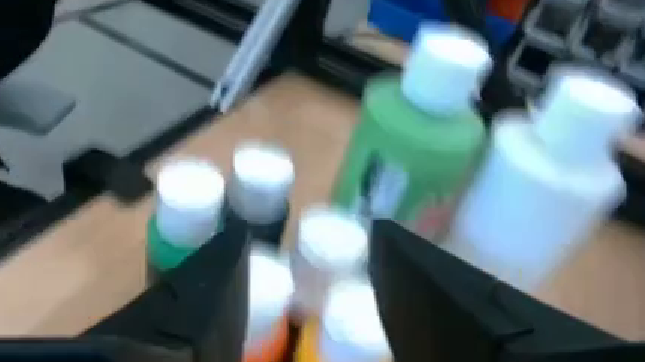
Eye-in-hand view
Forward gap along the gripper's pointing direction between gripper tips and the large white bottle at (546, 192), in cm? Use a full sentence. Along the tool axis, the large white bottle at (546, 192) sits beyond the tool tip by 6.3 cm.
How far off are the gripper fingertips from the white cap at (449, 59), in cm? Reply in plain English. Straight-line range from the fingertips to the white cap at (449, 59): 10.0 cm.
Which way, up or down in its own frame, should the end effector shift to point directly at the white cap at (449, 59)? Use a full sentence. To aim directly at the white cap at (449, 59), the end effector must shift, in its own frame, up.
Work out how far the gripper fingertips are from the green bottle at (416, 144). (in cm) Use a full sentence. From the end effector fingertips to the green bottle at (416, 144) it is 8.8 cm.
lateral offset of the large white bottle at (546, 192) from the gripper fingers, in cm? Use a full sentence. Lining my fingers up with the large white bottle at (546, 192) takes a sideways move of 9.2 cm to the right.
